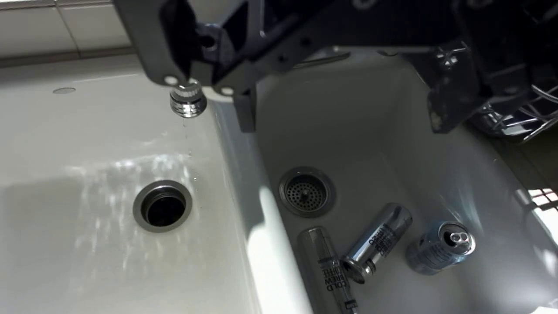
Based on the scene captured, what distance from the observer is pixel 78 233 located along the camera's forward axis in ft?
1.278

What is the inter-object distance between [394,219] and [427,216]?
6.8 cm

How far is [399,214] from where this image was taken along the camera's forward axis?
0.437 metres

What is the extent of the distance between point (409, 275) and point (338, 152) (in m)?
0.204

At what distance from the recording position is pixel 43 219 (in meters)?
0.394

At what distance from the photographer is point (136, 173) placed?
432 millimetres

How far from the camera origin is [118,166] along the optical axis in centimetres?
43.3

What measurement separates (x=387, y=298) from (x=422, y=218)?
12.8cm

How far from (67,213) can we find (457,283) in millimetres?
514

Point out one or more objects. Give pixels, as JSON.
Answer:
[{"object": "sink", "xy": [246, 179]}]

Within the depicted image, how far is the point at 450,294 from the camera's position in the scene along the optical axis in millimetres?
425

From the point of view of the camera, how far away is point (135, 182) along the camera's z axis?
426 mm

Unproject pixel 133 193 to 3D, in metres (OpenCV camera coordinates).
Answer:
(-0.194, 0.046, 0.420)

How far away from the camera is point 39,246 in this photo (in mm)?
378

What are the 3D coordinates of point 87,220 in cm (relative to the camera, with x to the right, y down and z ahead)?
(-24.1, 7.7, 39.8)
